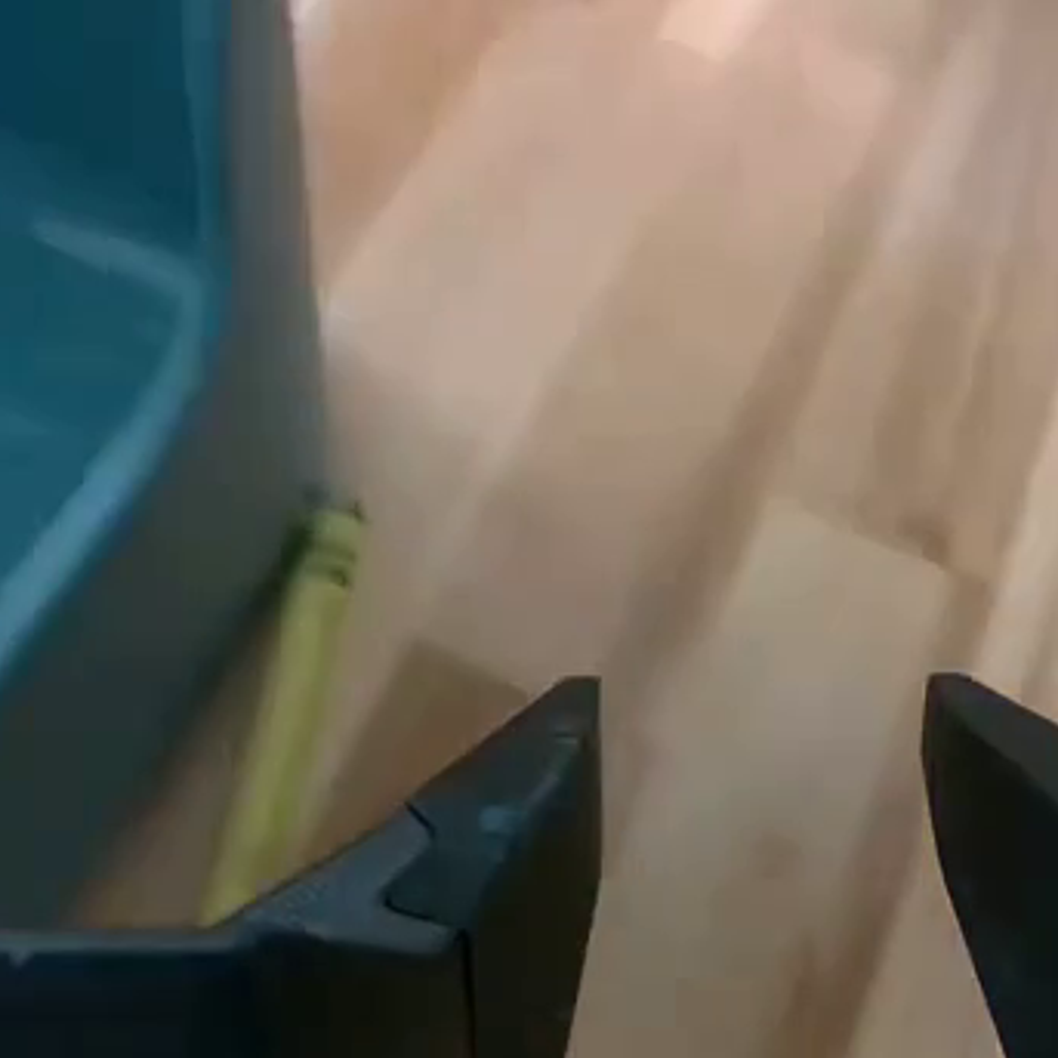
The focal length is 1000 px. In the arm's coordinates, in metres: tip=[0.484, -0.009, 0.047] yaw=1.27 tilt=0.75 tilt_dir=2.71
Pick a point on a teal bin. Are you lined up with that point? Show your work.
Teal bin: at (7, 340)
Going straight down, the gripper lands at: (709, 802)
Error right in the image ≈ -0.120 m
Error up in the image ≈ 0.073 m
Image right, in the arm's axes = (cos(yaw), sin(yaw)) = (cos(1.27), sin(1.27)) = (0.296, 0.955)
Image up, in the arm's axes = (-sin(yaw), cos(yaw)) = (-0.955, 0.296)
Move = error right · image right + error up · image up = -0.120 · (0.296, 0.955) + 0.073 · (-0.955, 0.296) = (-0.105, -0.093) m
New position = tip + move = (0.484, -0.009) + (-0.105, -0.093) = (0.379, -0.102) m
Distance to move = √((-0.105)² + (-0.093)²) = 0.140 m
Lined up (within 0.02 m)? 0.140 ≥ 0.02, so no
